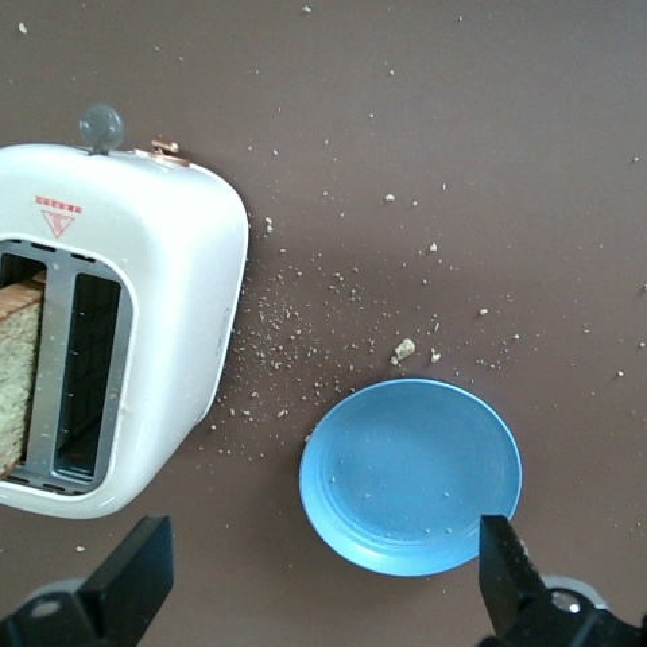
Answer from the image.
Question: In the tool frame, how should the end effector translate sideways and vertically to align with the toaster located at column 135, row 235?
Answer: left 10.7 centimetres, up 10.2 centimetres

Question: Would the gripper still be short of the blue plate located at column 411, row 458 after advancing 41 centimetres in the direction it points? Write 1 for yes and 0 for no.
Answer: 0

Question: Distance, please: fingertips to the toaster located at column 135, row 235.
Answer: approximately 18.8 centimetres

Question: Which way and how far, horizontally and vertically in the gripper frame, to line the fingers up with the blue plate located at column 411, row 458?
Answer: right 5.7 centimetres, down 8.3 centimetres

